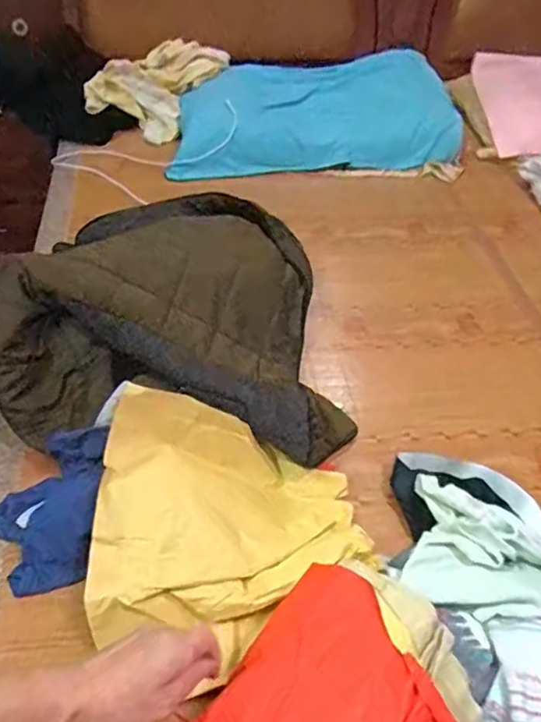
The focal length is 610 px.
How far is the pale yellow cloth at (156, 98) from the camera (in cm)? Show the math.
Endpoints: (218, 48), (150, 143)
Actual size ~ 28.4 cm
Size in the image = sqrt((218 - 150)**2 + (143 - 48)**2) = 117 px
Depth = focal length * actual size / size in the image = 610 * 28.4 / 117 = 148.1 cm
